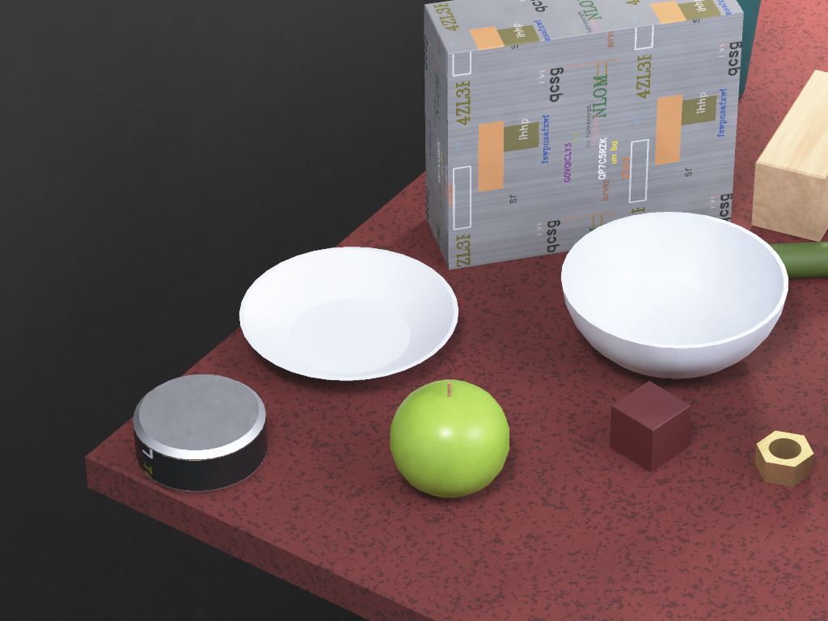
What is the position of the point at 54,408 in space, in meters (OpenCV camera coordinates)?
(-0.288, 0.079, 2.493)

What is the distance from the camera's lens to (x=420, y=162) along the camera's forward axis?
286.2 cm

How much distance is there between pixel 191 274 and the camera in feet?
8.52

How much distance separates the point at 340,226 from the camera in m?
2.78

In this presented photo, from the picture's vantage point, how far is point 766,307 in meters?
2.08

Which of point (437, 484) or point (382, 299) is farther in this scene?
point (382, 299)

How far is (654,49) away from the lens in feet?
6.88

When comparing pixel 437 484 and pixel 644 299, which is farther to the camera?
pixel 644 299

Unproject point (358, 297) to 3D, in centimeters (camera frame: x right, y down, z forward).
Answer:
(-3.8, -0.9, 213.6)

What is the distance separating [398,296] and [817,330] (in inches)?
11.26

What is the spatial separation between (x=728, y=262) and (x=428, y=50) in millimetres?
250

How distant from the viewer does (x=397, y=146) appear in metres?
2.81

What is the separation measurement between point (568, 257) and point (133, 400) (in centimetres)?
61.6

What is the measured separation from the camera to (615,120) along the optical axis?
2123mm

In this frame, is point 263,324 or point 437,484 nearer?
point 437,484

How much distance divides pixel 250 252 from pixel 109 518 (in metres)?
0.26

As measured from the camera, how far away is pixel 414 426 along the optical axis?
193.9 centimetres
